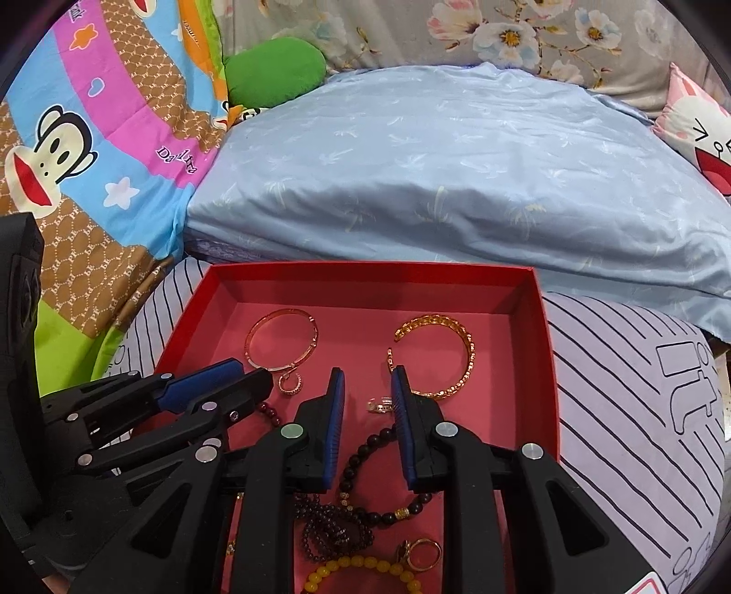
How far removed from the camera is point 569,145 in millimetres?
279

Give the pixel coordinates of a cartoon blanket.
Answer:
[92,137]

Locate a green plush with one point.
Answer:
(274, 68)

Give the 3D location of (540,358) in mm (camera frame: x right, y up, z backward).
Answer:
(91, -27, -127)

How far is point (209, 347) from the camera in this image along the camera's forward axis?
208mm

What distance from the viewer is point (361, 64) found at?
2.308 ft

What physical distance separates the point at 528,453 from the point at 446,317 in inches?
5.01

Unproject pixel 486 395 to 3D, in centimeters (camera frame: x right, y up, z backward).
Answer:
(7.3, -5.4, -15.6)

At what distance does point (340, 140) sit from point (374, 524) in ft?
1.380

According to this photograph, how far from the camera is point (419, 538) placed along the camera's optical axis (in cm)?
11.4

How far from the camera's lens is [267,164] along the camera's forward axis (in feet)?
1.119

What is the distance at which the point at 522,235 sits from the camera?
240 millimetres

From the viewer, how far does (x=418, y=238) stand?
0.289 metres

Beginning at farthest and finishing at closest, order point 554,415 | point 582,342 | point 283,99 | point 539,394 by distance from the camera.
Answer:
1. point 283,99
2. point 582,342
3. point 539,394
4. point 554,415

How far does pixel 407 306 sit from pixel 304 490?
149mm

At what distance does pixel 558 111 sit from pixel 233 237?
2.218ft

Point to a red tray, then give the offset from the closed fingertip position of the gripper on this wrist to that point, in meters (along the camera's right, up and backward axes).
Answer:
(546, 366), offset (0.088, 0.007, 0.011)

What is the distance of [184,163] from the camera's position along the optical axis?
0.375 m

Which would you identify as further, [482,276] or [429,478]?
[482,276]

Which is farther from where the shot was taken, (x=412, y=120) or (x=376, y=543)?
(x=412, y=120)

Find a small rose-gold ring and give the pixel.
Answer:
(289, 384)
